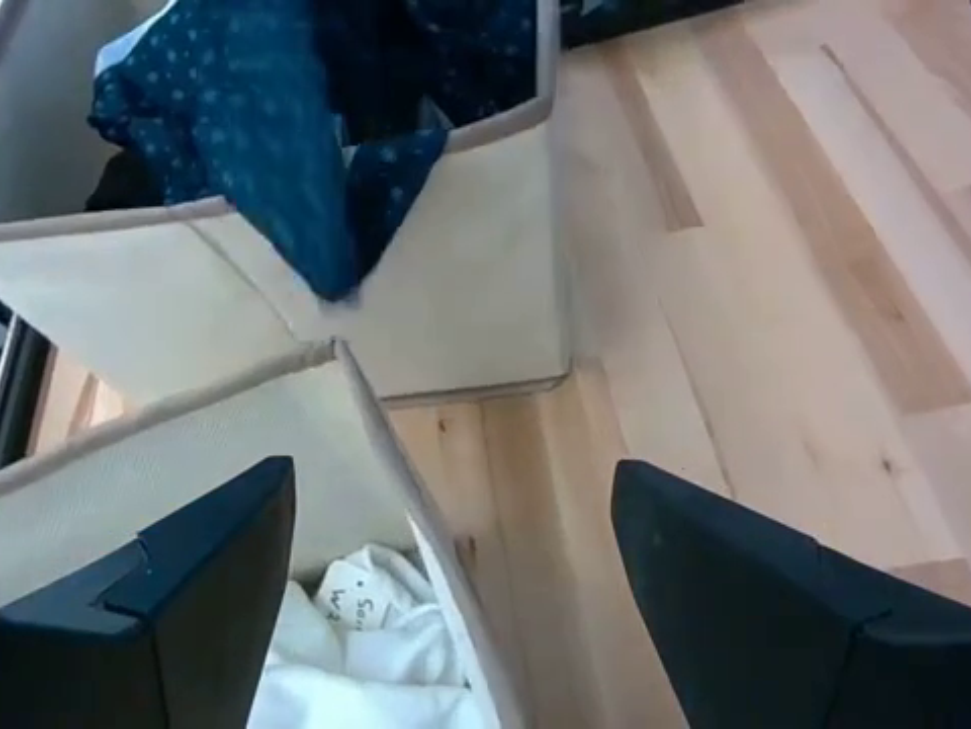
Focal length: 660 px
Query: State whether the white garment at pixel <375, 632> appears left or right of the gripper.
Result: left
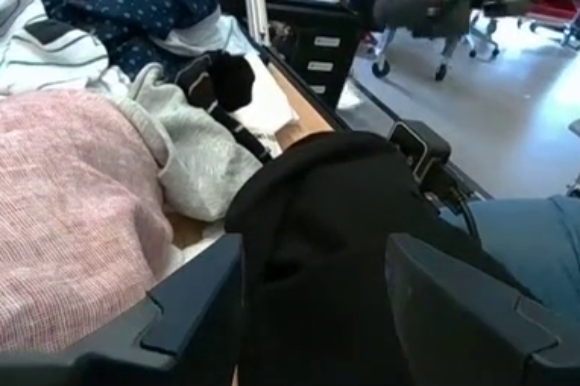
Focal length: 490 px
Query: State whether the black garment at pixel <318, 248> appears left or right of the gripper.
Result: right
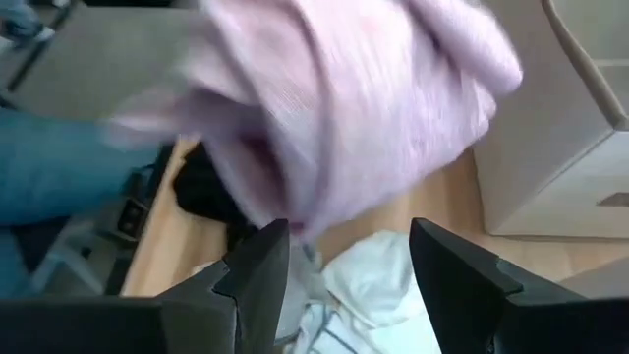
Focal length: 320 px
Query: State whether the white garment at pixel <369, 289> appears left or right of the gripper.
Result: right
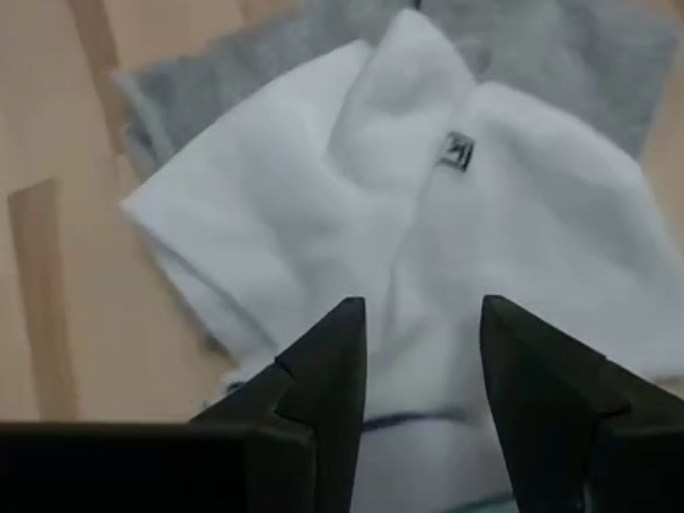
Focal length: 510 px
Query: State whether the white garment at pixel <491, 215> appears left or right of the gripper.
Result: right
